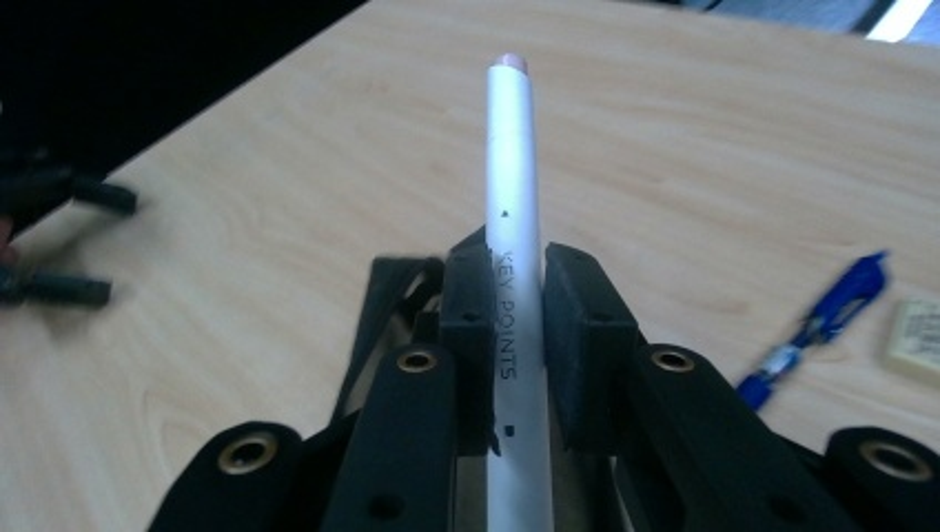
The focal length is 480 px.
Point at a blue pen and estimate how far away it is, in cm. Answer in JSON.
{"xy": [852, 293], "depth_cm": 21.3}
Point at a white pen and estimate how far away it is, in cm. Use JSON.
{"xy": [519, 466], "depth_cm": 8.9}
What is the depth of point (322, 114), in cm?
41.7
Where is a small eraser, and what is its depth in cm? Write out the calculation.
Position in the image: (912, 360)
Endpoints: (912, 300), (912, 377)
Size in pixels = 377 - 300 = 77 px
Physical size ≈ 3.3 cm
Distance from the camera = focal length * physical size / size in pixels = 480 * 3.3 / 77 = 20.6 cm
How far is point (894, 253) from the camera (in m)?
0.229
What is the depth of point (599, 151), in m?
0.315
